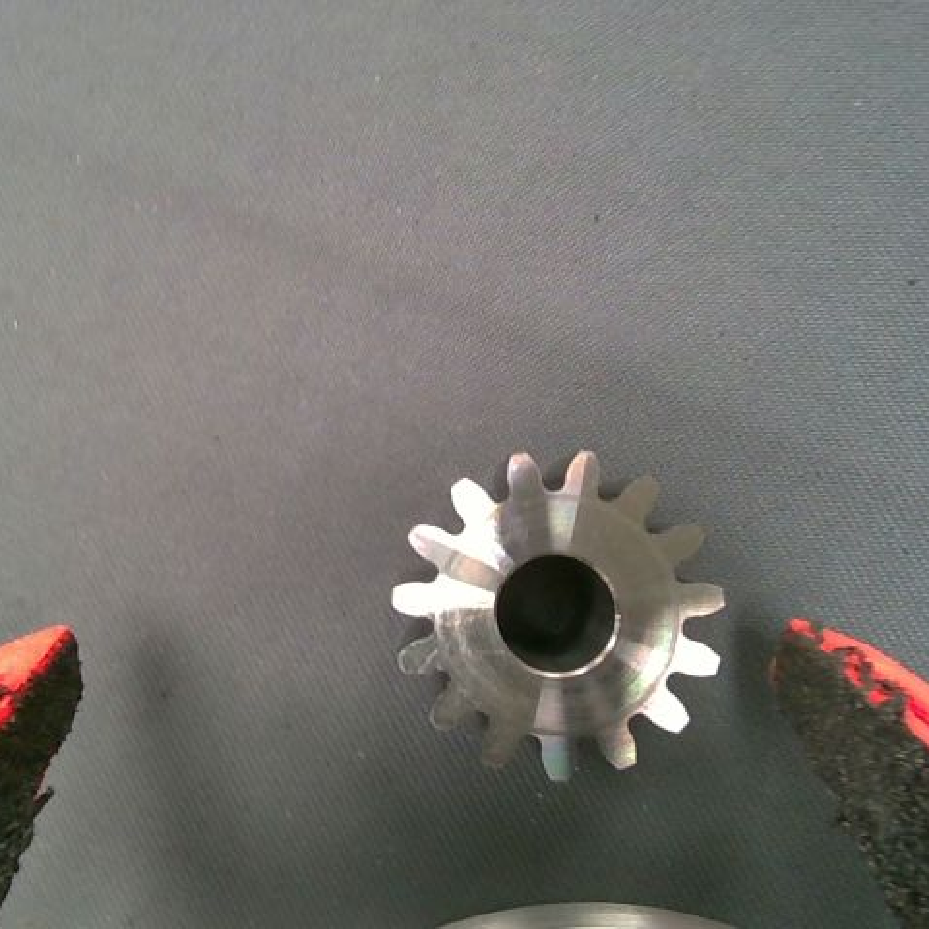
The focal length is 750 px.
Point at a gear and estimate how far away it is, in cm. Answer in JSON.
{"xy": [558, 608], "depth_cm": 10.4}
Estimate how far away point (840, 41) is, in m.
0.119
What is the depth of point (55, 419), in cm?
12.4
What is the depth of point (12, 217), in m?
0.127
